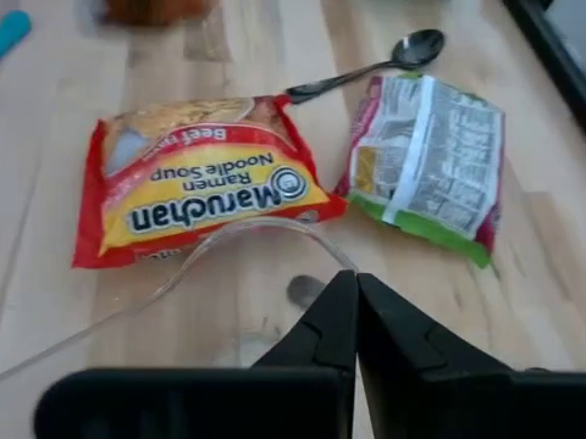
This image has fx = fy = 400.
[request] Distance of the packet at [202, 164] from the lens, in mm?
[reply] about 228 mm
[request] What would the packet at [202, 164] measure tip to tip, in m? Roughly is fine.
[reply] about 0.14 m
